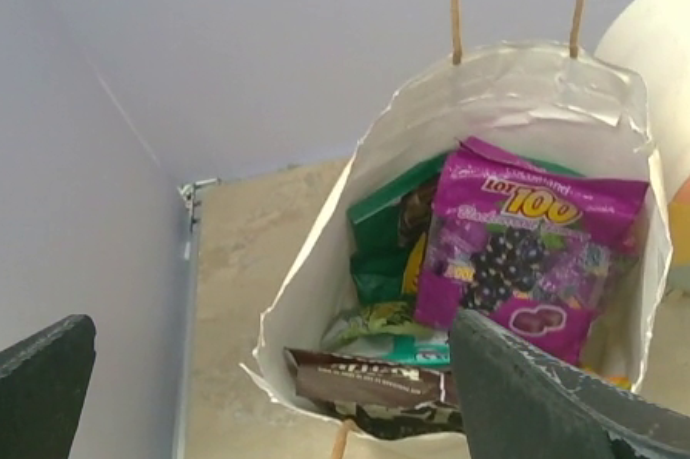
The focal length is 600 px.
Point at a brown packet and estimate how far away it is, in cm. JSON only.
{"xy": [376, 381], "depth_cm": 33.7}
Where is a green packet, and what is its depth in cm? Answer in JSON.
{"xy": [391, 222], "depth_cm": 49.7}
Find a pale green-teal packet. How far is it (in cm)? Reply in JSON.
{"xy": [402, 335], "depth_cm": 48.5}
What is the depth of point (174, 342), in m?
0.717
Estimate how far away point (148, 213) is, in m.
0.730
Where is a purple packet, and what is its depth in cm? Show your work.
Position in the image: (530, 251)
Edge pixels: (428, 226), (620, 276)
Span in the image = sqrt((620 - 428)**2 + (276 - 226)**2) = 198 px
Physical span ~ 14.4 cm
Depth = focal length * physical span / span in the image = 600 * 14.4 / 198 = 43.6 cm
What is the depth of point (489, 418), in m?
0.119
